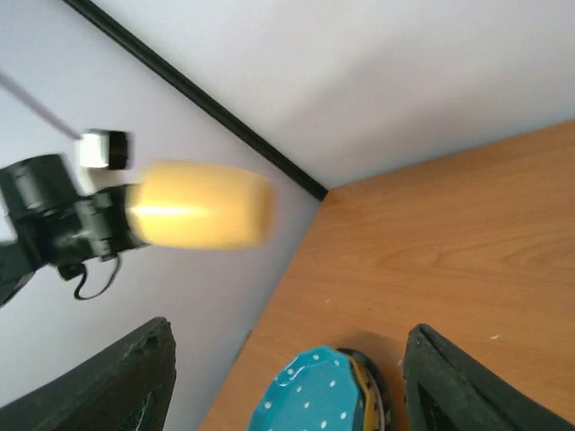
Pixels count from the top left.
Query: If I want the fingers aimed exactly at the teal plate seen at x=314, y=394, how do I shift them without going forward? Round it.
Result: Right: 3 cm, down: 32 cm
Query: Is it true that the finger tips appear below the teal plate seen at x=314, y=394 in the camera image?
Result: No
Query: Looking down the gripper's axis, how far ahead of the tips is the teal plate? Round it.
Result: 21 cm
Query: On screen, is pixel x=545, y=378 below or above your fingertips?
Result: Below
